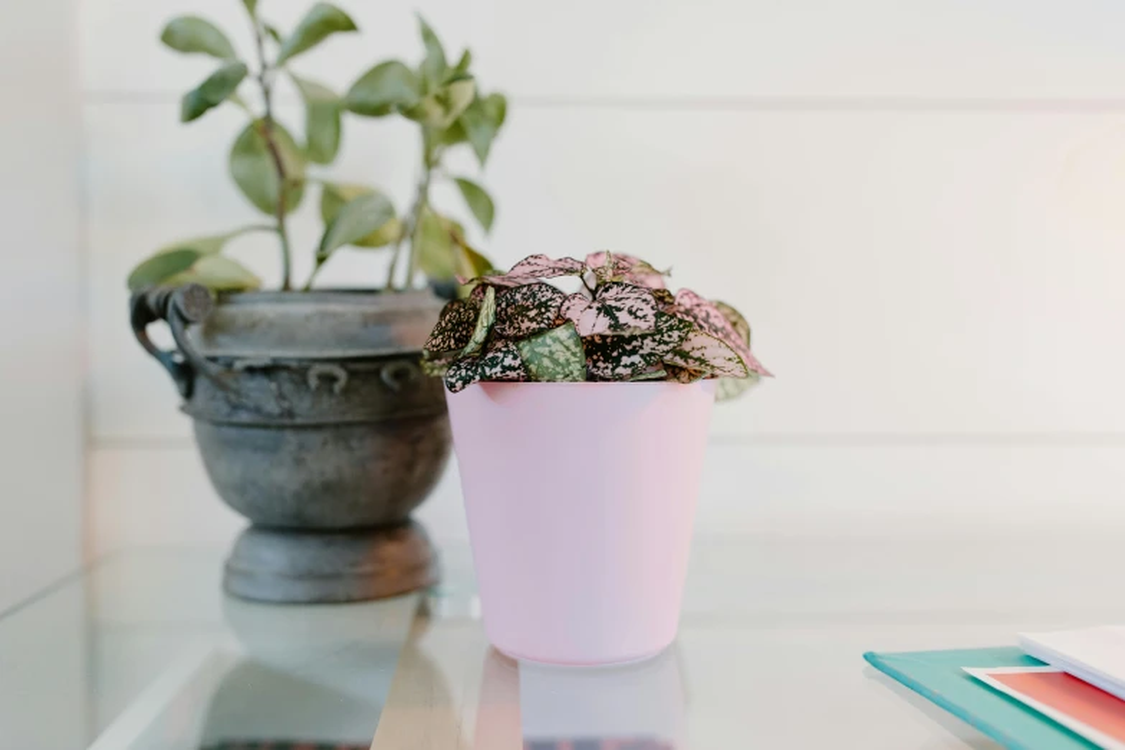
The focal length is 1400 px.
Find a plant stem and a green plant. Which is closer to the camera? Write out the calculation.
Plant stem: at (275, 154), depth ≈ 80.8 cm
Green plant: at (589, 328), depth ≈ 64.9 cm
Depths: 64.9 < 80.8
Closer: green plant
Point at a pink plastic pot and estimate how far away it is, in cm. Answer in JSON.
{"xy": [579, 513], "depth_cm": 65.6}
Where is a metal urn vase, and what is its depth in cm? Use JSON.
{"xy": [312, 431], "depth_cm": 77.3}
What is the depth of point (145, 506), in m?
0.959
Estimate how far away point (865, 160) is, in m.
0.958
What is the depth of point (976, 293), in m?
0.962
